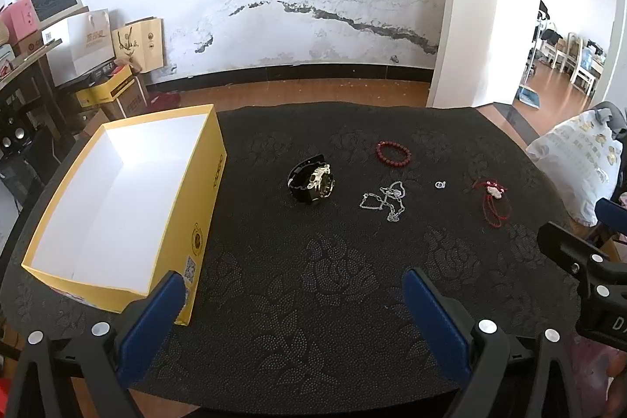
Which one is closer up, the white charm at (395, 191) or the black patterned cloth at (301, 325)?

the black patterned cloth

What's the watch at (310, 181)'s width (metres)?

approximately 0.064 m

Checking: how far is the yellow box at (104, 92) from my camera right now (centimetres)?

approximately 106.2 cm

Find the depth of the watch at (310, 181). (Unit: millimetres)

approximately 369 mm

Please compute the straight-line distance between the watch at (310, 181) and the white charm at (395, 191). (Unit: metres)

approximately 0.140 m

